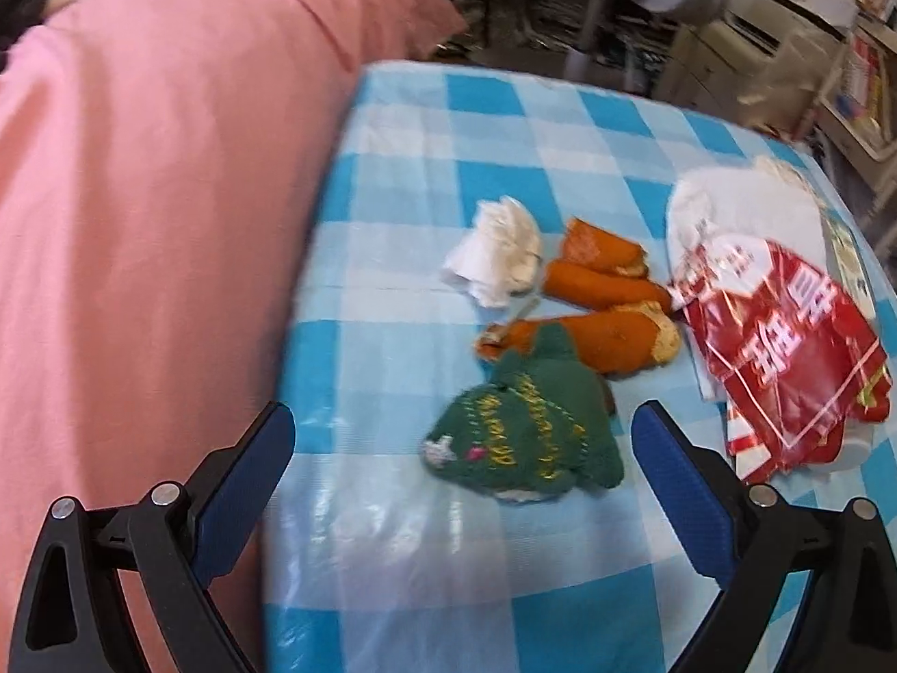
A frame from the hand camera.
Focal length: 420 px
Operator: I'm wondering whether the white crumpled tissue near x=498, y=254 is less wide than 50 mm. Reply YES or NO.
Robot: YES
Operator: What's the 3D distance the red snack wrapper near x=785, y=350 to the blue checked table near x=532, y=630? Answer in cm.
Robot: 15.8 cm
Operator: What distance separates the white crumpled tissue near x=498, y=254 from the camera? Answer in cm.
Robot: 17.9 cm
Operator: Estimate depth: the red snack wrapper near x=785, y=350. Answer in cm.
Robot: 15.0 cm
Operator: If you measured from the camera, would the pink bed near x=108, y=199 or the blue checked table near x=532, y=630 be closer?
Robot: The blue checked table
